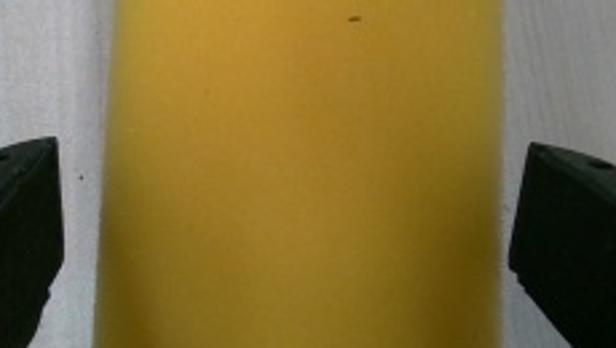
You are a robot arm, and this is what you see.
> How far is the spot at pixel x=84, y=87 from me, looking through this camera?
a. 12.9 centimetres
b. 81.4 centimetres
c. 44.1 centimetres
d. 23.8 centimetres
a.
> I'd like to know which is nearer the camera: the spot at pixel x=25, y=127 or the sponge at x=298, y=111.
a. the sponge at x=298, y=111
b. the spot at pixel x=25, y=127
a.
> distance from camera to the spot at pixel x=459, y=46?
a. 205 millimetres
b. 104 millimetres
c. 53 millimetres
b.
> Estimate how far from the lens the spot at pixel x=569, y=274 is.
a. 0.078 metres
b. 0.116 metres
a.
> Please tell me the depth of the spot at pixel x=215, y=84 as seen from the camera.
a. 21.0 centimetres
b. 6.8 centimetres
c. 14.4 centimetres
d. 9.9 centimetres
d.
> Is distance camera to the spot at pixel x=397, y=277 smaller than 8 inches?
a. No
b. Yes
b.
